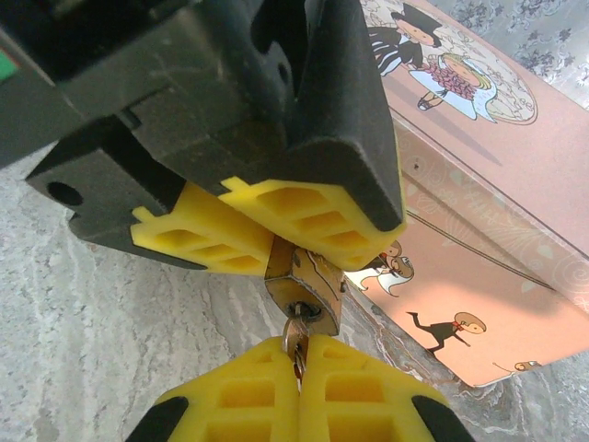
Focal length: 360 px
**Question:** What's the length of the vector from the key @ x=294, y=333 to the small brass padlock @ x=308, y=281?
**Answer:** I get 1.4 cm.

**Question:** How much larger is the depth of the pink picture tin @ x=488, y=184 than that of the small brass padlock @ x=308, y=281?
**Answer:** It's 3.6 cm farther away.

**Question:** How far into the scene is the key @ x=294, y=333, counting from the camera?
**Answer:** Somewhere near 8.7 cm.

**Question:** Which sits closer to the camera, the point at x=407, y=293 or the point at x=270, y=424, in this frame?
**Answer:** The nearer one is the point at x=270, y=424.

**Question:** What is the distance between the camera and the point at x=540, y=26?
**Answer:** Its depth is about 46.7 cm.

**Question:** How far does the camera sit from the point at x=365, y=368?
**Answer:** Roughly 7.4 cm.

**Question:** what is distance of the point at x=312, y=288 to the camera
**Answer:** 8.5 cm from the camera.

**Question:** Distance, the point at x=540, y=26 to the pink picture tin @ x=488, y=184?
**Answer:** Looks like 49.5 cm.

